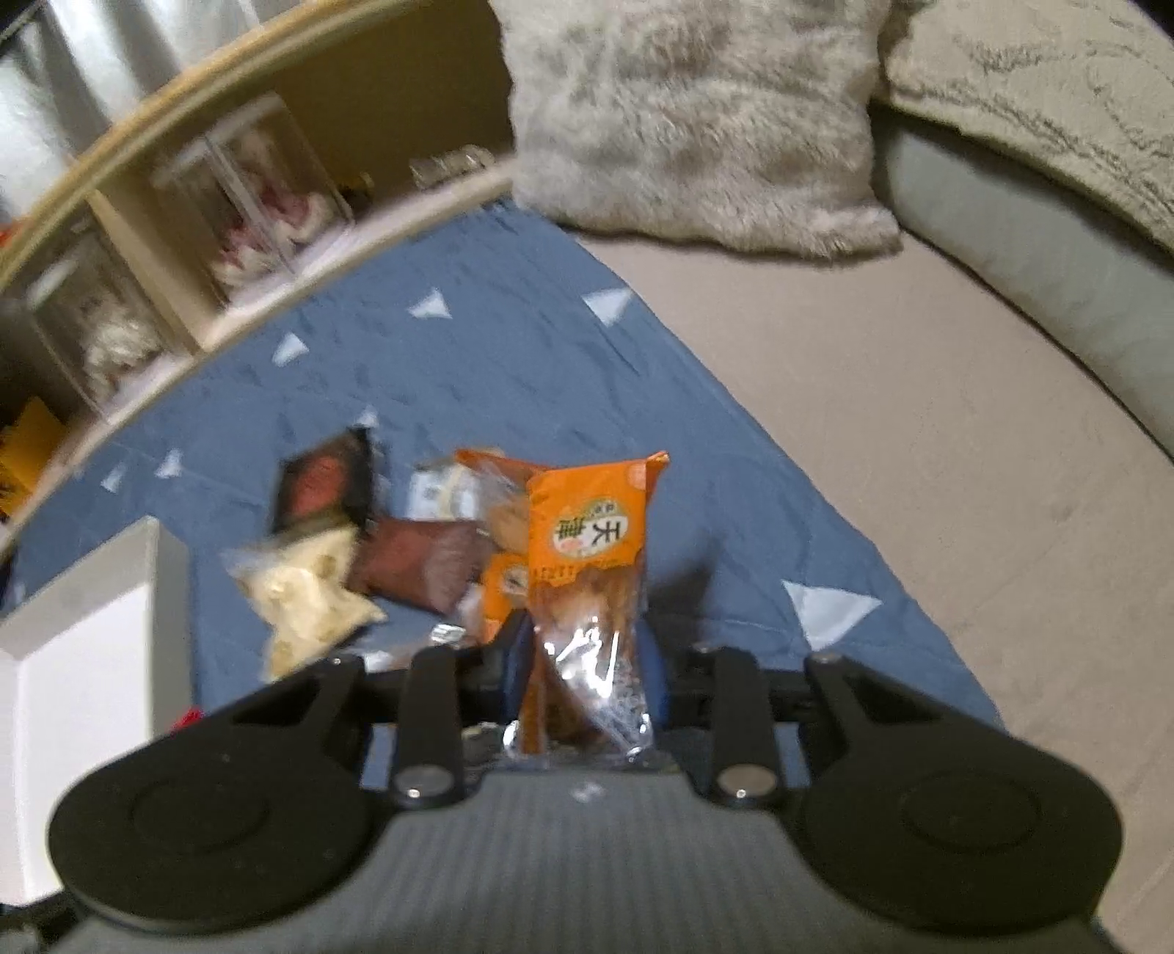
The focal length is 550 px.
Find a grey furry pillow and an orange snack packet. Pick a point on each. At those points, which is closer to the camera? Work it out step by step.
Grey furry pillow: pixel (719, 120), depth: about 33.1 cm
Orange snack packet: pixel (585, 511), depth: about 16.6 cm
Comparison: 16.6 < 33.1
Answer: orange snack packet
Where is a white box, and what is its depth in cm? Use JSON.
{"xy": [124, 614], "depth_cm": 32.2}
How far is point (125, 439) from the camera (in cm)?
45.1
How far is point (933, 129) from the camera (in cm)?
30.3
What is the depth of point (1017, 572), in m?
0.225
